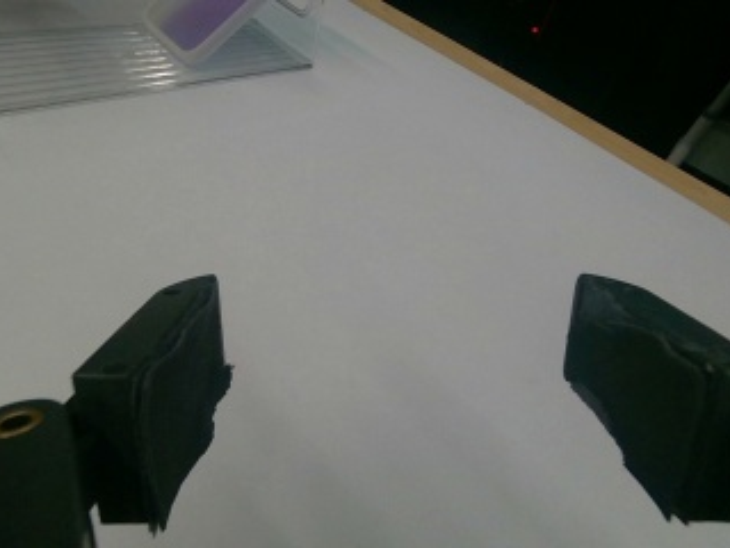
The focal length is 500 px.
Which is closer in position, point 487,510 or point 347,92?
point 487,510

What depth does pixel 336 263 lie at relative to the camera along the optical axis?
0.774 ft

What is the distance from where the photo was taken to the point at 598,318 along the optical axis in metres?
0.089

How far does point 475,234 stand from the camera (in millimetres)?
277

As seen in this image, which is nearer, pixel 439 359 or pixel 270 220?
pixel 439 359

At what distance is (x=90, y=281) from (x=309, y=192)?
119 millimetres

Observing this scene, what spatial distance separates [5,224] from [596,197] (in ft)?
1.105

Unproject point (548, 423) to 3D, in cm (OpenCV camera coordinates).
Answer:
(7.3, 6.0, 20.0)

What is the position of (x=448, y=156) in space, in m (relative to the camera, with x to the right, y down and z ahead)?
(0.055, -0.078, 0.331)

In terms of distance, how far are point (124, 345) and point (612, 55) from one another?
169.7 centimetres

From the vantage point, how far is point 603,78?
148.6 centimetres

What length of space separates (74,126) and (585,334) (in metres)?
0.276

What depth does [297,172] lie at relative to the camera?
0.919ft

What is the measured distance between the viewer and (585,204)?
1.073 ft

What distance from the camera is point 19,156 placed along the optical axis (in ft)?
0.776

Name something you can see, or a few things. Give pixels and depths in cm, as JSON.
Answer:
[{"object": "tray", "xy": [39, 69], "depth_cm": 29.1}]

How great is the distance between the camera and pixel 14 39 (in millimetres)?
306

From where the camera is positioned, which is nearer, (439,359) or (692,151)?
(439,359)
